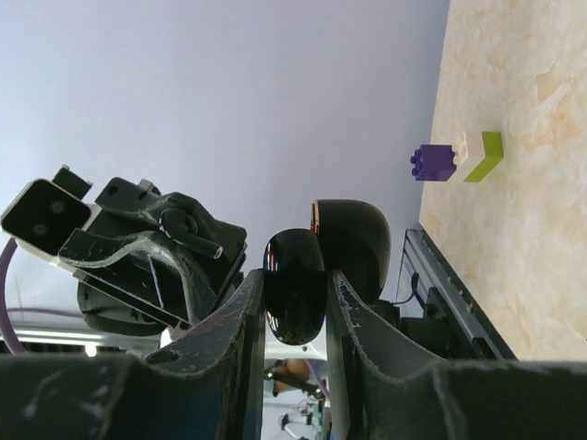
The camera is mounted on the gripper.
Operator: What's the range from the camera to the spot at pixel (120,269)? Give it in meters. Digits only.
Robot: 0.239
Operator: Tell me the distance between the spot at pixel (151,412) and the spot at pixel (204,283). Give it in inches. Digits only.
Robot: 6.9
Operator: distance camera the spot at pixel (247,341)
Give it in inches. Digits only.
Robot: 3.5
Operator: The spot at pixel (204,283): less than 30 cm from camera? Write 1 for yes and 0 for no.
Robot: 1
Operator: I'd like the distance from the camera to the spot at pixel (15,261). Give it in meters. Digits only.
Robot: 0.879
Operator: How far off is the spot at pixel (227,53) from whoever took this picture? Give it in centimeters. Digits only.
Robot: 70.1
